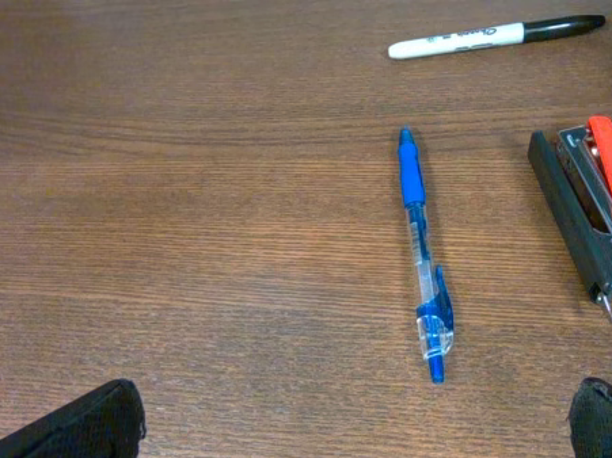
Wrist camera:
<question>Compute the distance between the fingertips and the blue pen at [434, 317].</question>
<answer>0.103 m</answer>
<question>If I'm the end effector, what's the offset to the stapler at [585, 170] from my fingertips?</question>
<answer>right by 0.107 m, up by 0.012 m, forward by 0.134 m</answer>
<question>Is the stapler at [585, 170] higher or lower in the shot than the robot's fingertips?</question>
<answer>higher</answer>
